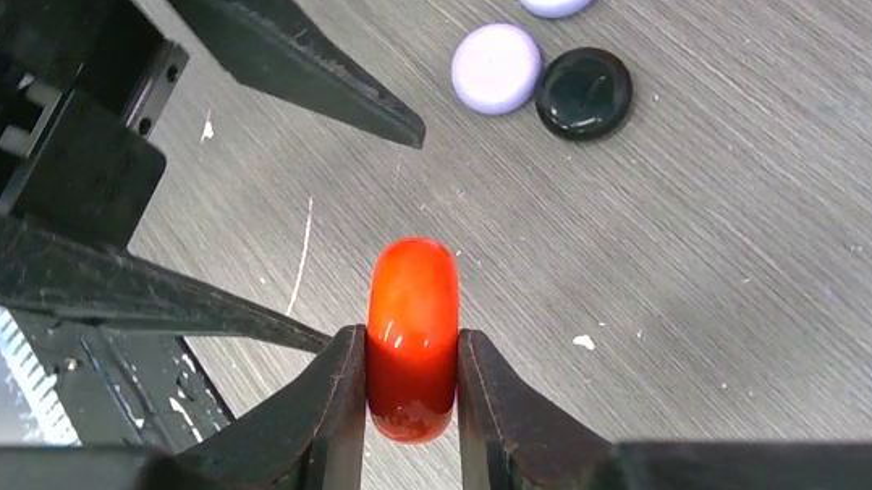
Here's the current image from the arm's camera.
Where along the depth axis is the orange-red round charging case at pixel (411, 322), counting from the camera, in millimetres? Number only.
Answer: 133
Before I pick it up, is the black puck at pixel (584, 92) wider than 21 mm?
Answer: yes
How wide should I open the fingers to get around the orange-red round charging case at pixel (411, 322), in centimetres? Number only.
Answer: 1.9
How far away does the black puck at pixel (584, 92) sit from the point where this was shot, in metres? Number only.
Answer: 0.318
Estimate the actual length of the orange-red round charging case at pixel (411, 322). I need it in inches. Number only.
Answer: 1.8
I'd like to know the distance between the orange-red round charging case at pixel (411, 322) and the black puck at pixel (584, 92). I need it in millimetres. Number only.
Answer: 226
